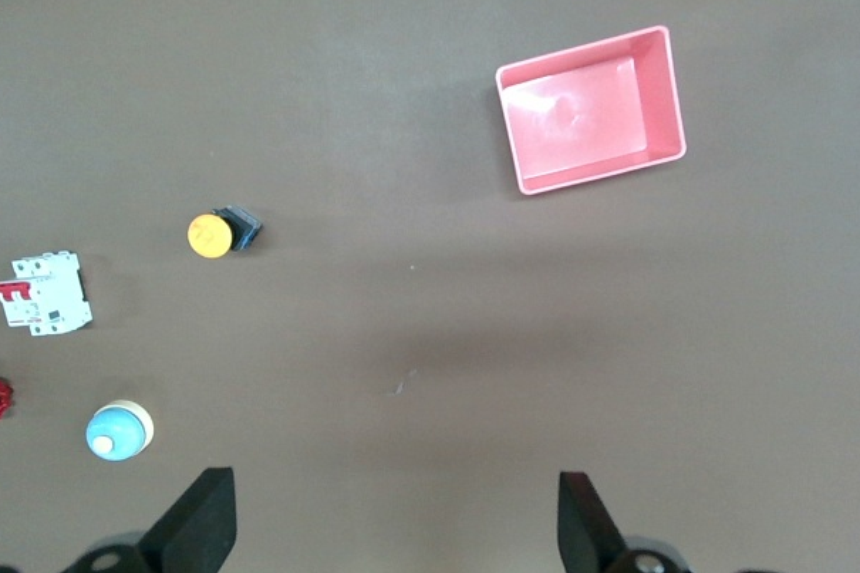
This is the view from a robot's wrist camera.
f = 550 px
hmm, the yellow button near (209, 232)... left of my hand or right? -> Looks like left.
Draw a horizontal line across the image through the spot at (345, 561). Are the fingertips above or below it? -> The fingertips appear above the spot at (345, 561) in the image.
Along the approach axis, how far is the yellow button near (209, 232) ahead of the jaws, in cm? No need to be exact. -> 32 centimetres more.
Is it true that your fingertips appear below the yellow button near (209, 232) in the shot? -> Yes.
